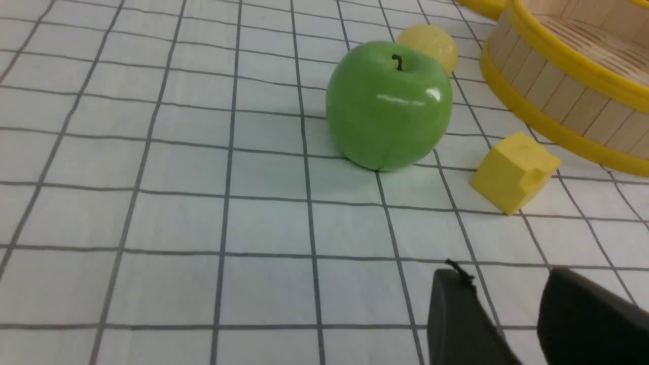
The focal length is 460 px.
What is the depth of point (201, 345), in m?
0.204
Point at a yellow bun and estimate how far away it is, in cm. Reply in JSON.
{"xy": [431, 42], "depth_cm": 38.2}
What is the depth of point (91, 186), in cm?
25.0
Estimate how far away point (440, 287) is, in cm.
10.5
